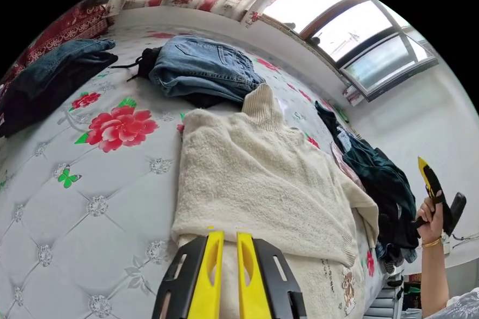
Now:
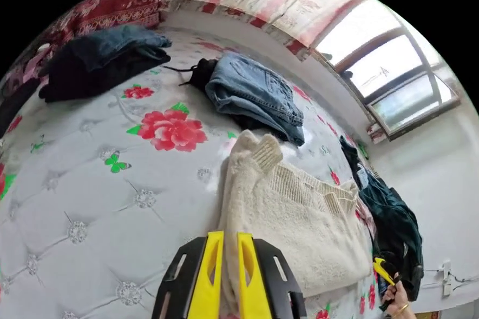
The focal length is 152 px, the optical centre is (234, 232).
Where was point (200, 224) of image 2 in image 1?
[158, 218]
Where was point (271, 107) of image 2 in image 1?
[226, 79]
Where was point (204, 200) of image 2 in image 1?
[158, 192]
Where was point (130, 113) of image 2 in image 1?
[77, 123]
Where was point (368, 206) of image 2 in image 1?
[354, 169]
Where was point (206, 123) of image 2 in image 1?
[156, 110]
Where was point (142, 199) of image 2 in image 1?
[95, 207]
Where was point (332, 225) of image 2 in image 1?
[314, 193]
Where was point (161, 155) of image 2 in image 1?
[110, 157]
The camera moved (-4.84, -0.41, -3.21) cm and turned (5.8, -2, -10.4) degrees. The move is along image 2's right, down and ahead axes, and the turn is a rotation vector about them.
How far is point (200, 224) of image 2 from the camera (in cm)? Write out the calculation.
Same point in image 1: (158, 218)
Lens distortion: too large to triangulate
Depth ≈ 25.1 cm
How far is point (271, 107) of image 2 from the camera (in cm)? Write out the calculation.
Same point in image 1: (226, 79)
Lens distortion: too large to triangulate
Depth ≈ 34.4 cm
